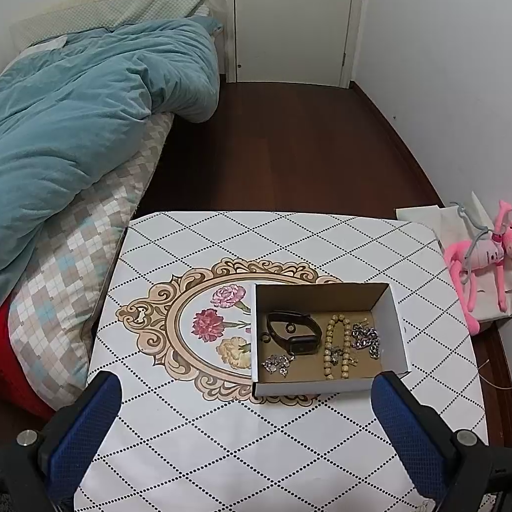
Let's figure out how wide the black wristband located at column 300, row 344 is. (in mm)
roughly 70 millimeters
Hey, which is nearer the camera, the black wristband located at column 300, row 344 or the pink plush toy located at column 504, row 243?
the black wristband
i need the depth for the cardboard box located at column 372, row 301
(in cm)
roughly 39.0 centimeters
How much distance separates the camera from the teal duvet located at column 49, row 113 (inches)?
roughly 16.7 inches
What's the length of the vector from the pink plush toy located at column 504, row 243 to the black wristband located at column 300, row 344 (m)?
roughly 0.779 meters
